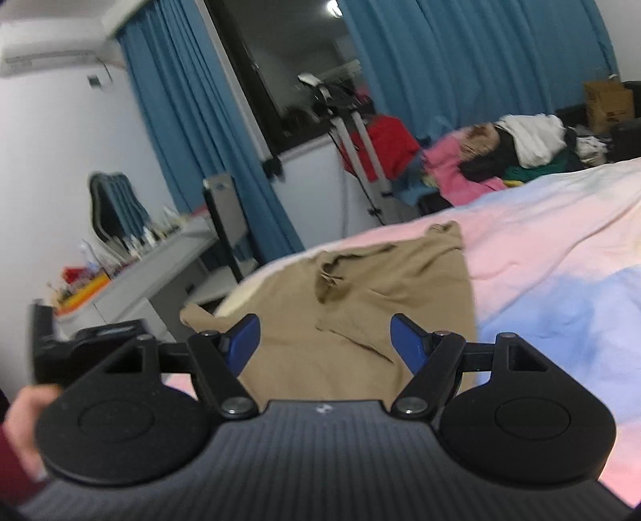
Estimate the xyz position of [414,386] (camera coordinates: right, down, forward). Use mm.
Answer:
(22, 34, 65)

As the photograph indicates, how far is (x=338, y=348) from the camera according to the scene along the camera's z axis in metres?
0.359

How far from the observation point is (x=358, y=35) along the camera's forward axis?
3.907 ft

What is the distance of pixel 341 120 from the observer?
1.012 metres

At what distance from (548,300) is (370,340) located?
22.8 cm

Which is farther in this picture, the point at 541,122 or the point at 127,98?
the point at 127,98

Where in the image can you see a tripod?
(361, 152)

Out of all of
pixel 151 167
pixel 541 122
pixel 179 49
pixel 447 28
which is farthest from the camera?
pixel 151 167

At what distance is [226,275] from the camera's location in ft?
5.197

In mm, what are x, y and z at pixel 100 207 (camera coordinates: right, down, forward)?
(-1190, -216, 1236)

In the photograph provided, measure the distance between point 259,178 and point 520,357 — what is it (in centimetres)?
170.0

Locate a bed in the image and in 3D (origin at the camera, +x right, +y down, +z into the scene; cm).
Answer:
[561, 249], at (34.0, 0.1, 32.7)

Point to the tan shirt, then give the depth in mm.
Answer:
(361, 317), 384 mm

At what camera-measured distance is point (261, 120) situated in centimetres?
172.8

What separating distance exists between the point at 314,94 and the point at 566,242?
871 mm

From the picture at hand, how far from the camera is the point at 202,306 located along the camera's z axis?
140.6 centimetres

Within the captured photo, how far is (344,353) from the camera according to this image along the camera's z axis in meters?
0.349

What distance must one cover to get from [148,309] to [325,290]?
0.981m

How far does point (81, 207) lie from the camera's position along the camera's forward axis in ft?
3.723

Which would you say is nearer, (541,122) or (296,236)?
(541,122)
